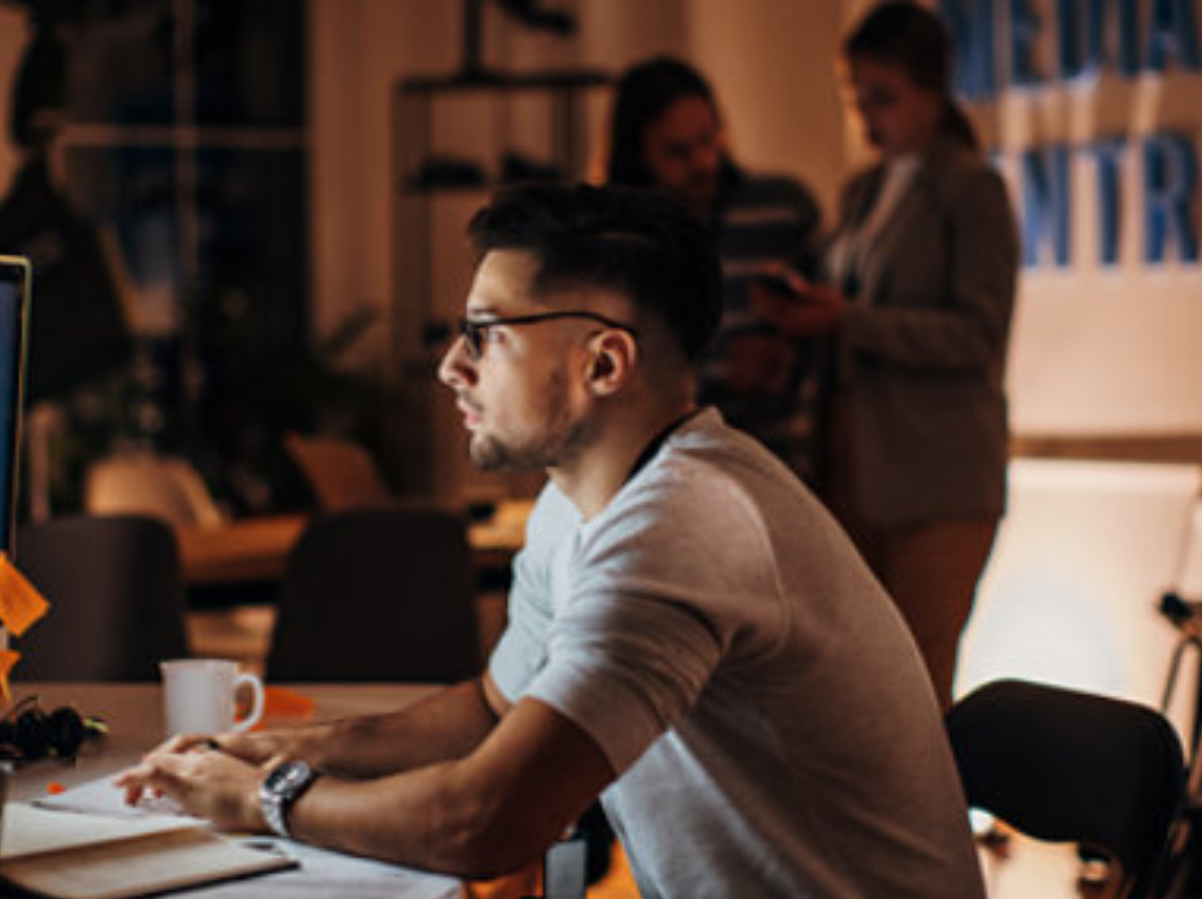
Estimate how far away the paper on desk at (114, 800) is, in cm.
181.0
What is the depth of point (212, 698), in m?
2.137
